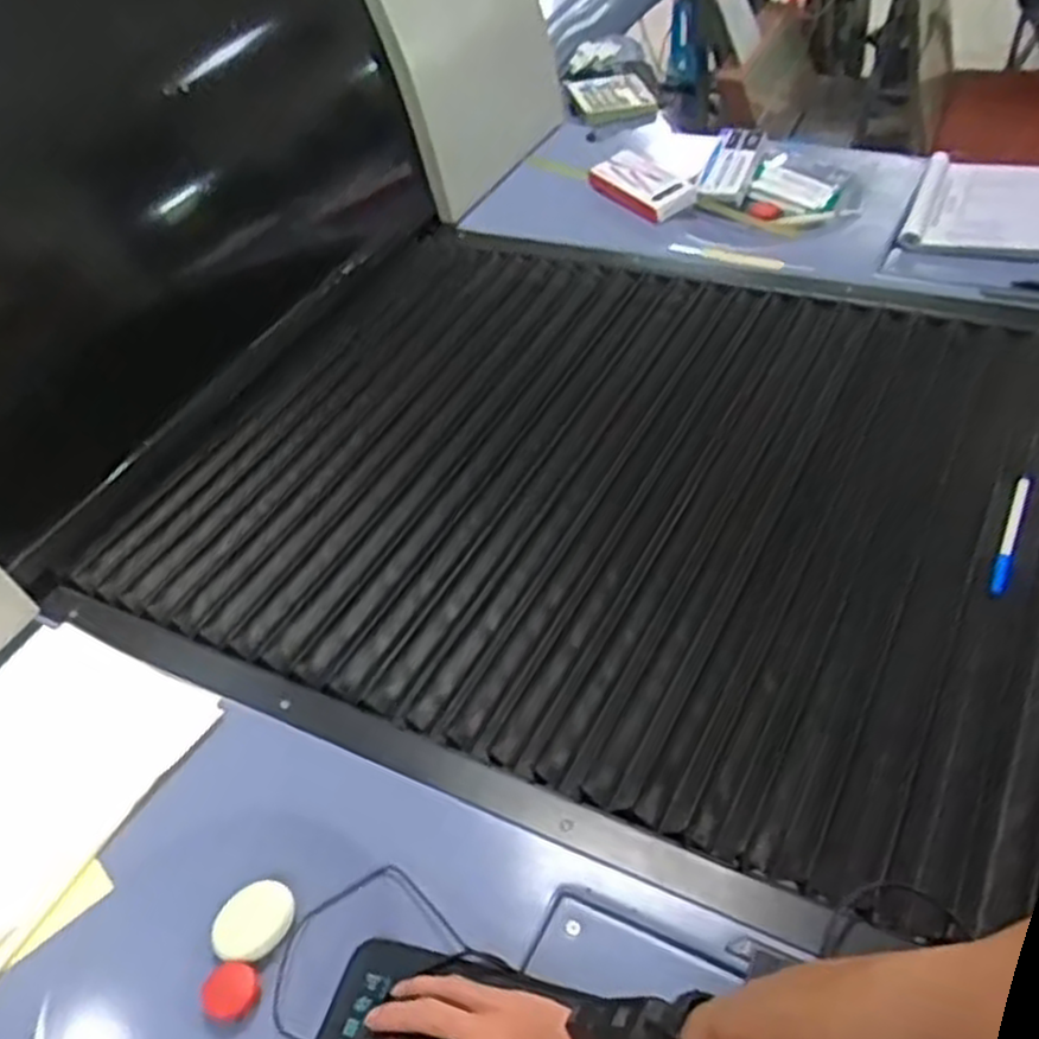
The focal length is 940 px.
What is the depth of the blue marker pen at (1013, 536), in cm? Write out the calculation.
Edge pixels: (1024, 476), (996, 597)
Real size across the view ≈ 11.3 cm
Size in pixels = √((1024 − 996)² + (597 − 476)²) = 124 px
Distance from the camera = focal length × real size ÷ size in pixels = 940 × 11.3 ÷ 124 = 85.7 cm
